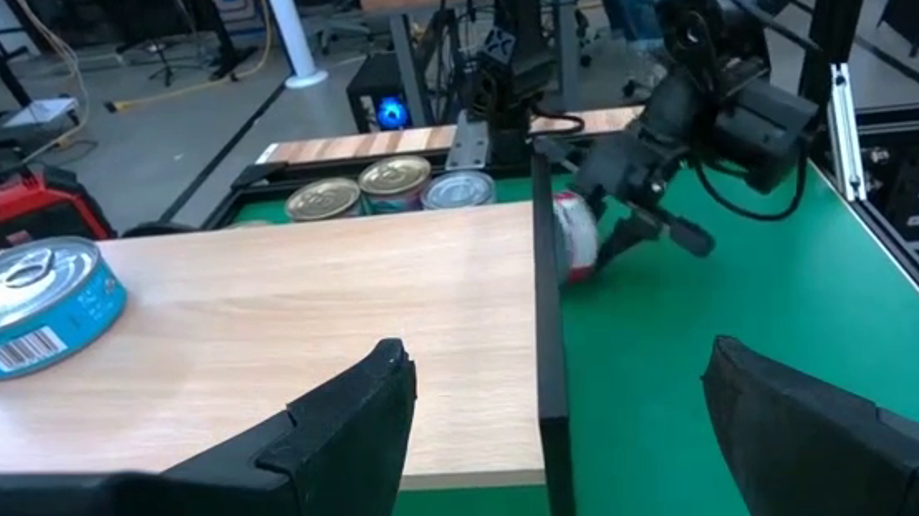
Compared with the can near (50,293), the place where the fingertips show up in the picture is lower.
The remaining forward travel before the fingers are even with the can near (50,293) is 15.2 centimetres.
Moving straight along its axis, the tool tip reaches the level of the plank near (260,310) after 17.8 centimetres.
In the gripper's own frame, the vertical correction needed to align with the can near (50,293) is 4.5 centimetres down.
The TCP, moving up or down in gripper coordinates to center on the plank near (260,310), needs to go 6.6 centimetres down.
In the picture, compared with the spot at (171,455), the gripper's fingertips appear higher.
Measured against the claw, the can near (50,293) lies left.
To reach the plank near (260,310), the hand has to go left.
